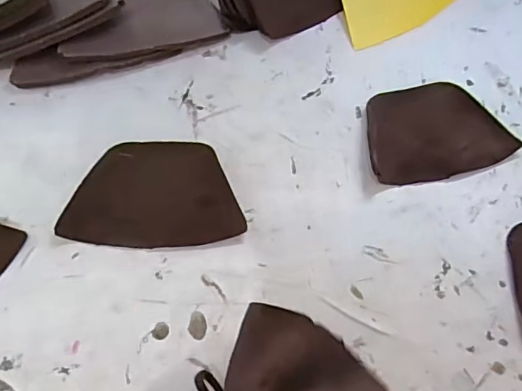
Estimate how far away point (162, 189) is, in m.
0.31
